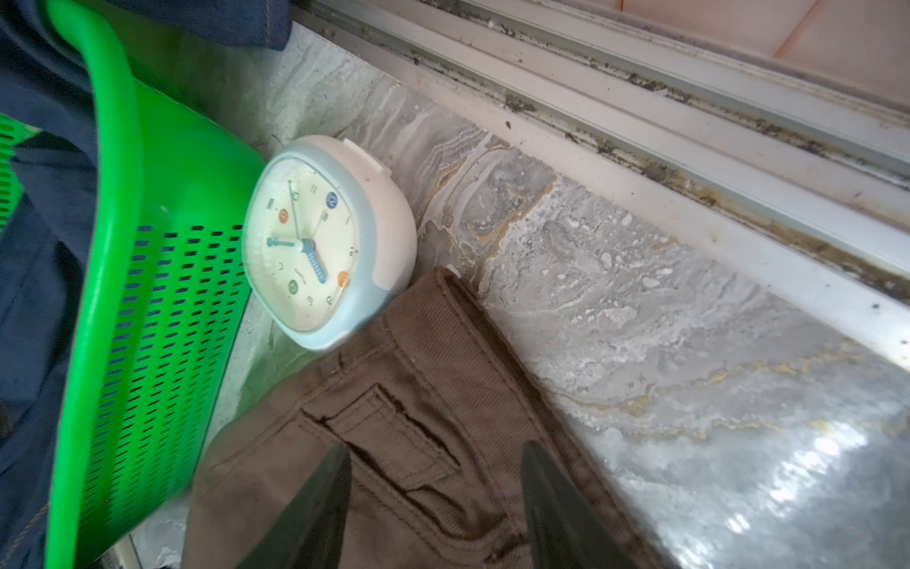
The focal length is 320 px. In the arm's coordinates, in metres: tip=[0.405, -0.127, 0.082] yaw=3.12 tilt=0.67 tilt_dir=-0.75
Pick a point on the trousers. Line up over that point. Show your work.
Trousers: at (424, 394)
Going straight down, the gripper lands at: (489, 397)
Error right in the picture ~ -0.032 m
Error up in the picture ~ -0.003 m
Picture right, in the arm's axes = (cos(yaw), sin(yaw)) = (cos(3.12), sin(3.12)) = (-1.000, 0.022)
Picture up, in the arm's axes = (-sin(yaw), cos(yaw)) = (-0.022, -1.000)
Move = error right * picture right + error up * picture up = -0.032 * (-1.000, 0.022) + (-0.003) * (-0.022, -1.000) = (0.032, 0.002) m
Goal = tip + move = (0.405, -0.127) + (0.032, 0.002) = (0.437, -0.125) m
Distance to move = sqrt(0.032**2 + 0.002**2) = 0.032 m
Already lined up (within 0.02 m)? 0.032 >= 0.02, so no
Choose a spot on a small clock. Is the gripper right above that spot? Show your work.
Small clock: at (330, 232)
Going straight down, the gripper lands at: (489, 397)
Error right in the picture ~ -0.075 m
Error up in the picture ~ 0.069 m
Picture right, in the arm's axes = (cos(yaw), sin(yaw)) = (cos(3.12), sin(3.12)) = (-1.000, 0.022)
Picture up, in the arm's axes = (-sin(yaw), cos(yaw)) = (-0.022, -1.000)
Move = error right * picture right + error up * picture up = -0.075 * (-1.000, 0.022) + 0.069 * (-0.022, -1.000) = (0.073, -0.071) m
Goal = tip + move = (0.405, -0.127) + (0.073, -0.071) = (0.478, -0.198) m
Distance to move = sqrt(0.073**2 + (-0.071)**2) = 0.102 m
Lined up (within 0.02 m)? 0.102 >= 0.02, so no
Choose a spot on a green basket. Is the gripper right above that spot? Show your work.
Green basket: at (166, 291)
Going straight down, the gripper lands at: (489, 397)
Error right in the picture ~ -0.161 m
Error up in the picture ~ 0.042 m
Picture right, in the arm's axes = (cos(yaw), sin(yaw)) = (cos(3.12), sin(3.12)) = (-1.000, 0.022)
Picture up, in the arm's axes = (-sin(yaw), cos(yaw)) = (-0.022, -1.000)
Move = error right * picture right + error up * picture up = -0.161 * (-1.000, 0.022) + 0.042 * (-0.022, -1.000) = (0.160, -0.046) m
Goal = tip + move = (0.405, -0.127) + (0.160, -0.046) = (0.565, -0.173) m
Distance to move = sqrt(0.160**2 + (-0.046)**2) = 0.166 m
Lined up (within 0.02 m)? 0.166 >= 0.02, so no
